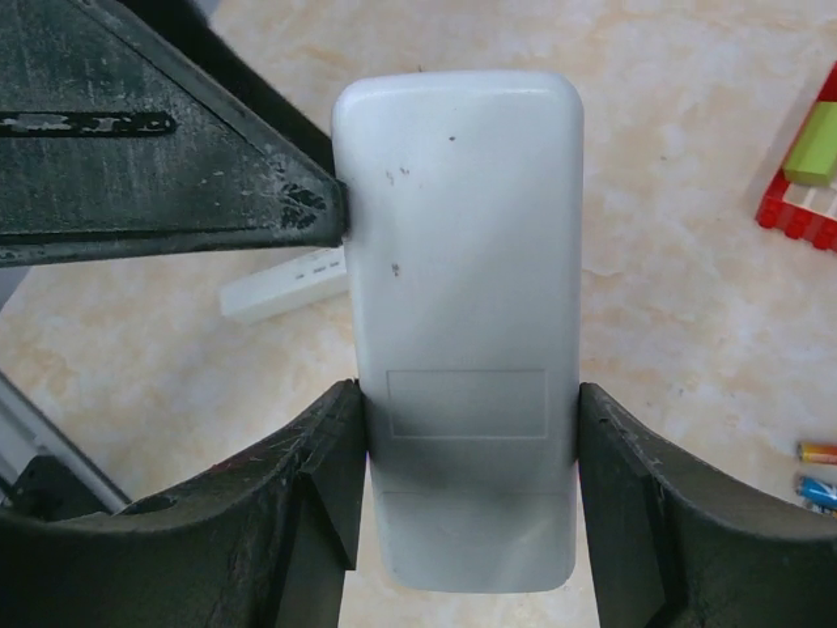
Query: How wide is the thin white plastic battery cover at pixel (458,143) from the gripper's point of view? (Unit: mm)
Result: Somewhere near 50 millimeters.
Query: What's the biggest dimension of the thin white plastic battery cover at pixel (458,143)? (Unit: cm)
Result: Roughly 12.6 centimeters at its longest.
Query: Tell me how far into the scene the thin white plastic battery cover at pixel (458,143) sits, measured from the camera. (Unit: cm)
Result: Somewhere near 11.5 centimeters.
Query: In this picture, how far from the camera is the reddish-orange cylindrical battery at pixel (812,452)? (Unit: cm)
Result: About 29.7 centimeters.
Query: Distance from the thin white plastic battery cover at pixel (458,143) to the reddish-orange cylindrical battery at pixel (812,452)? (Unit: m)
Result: 0.277 meters or so.
